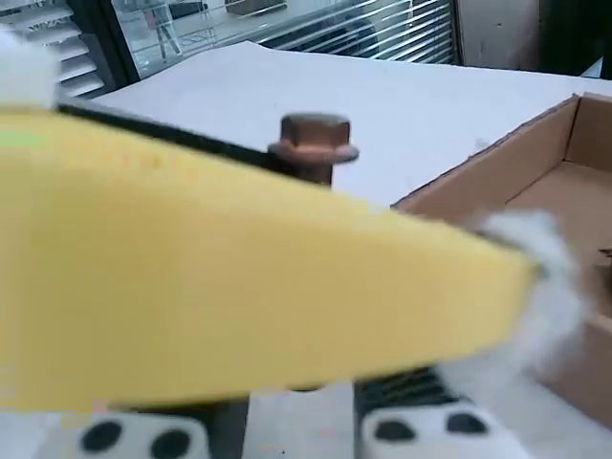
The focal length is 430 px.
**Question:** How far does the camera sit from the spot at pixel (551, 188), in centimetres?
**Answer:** Around 24.7 centimetres

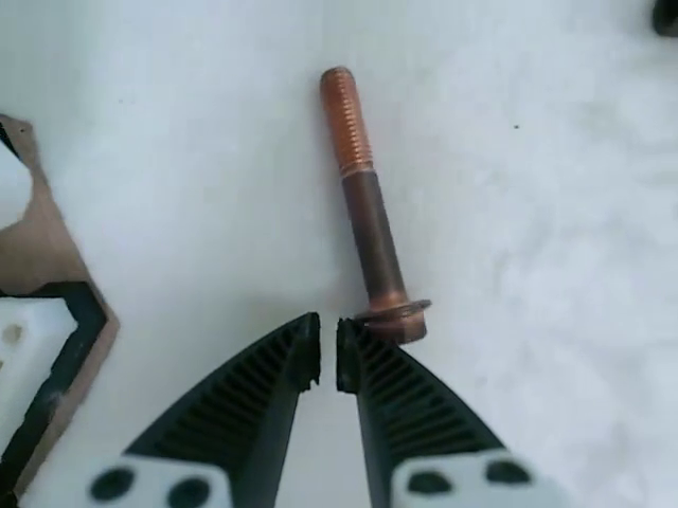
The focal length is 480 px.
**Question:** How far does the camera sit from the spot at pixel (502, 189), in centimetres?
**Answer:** Around 13.2 centimetres

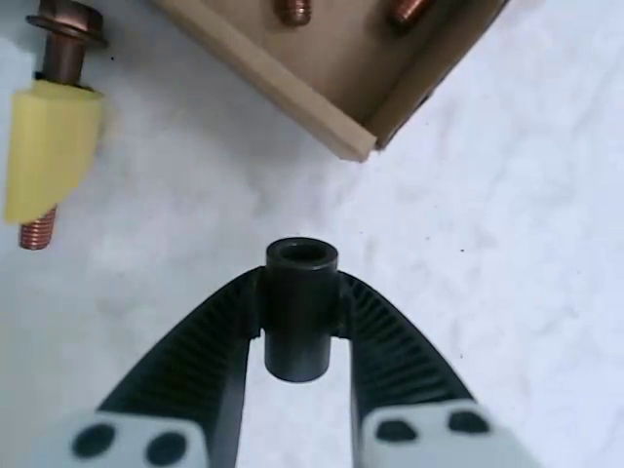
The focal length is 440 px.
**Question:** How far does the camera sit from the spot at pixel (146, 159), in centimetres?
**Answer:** Around 14.4 centimetres

